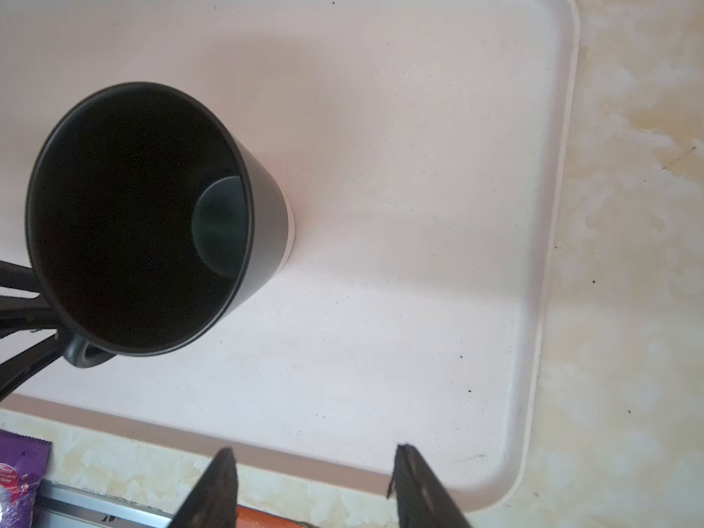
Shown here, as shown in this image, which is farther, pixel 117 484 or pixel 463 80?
pixel 117 484

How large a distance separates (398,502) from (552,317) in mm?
156

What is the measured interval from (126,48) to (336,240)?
0.586ft

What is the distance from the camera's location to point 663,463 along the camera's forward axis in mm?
216

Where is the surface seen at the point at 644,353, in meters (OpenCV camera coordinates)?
(0.150, 0.043, 0.214)

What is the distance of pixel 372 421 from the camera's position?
0.732 ft

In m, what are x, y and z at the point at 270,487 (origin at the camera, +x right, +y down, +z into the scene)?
(-0.052, 0.131, 0.232)

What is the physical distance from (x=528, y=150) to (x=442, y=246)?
0.065 m

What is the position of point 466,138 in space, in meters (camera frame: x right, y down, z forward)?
(0.061, -0.064, 0.213)

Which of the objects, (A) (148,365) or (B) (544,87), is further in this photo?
(A) (148,365)

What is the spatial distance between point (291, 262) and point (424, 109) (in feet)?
0.363

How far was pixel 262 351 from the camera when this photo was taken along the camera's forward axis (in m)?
0.226

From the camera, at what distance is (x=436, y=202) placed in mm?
216

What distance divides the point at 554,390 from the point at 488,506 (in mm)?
68

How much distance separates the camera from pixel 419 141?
215mm

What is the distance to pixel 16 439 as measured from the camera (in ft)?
0.794

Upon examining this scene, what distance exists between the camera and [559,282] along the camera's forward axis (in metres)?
0.215

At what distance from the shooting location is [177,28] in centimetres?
22.1

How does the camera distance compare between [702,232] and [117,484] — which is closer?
[702,232]

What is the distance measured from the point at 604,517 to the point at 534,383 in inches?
3.09

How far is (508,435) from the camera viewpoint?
0.218 m
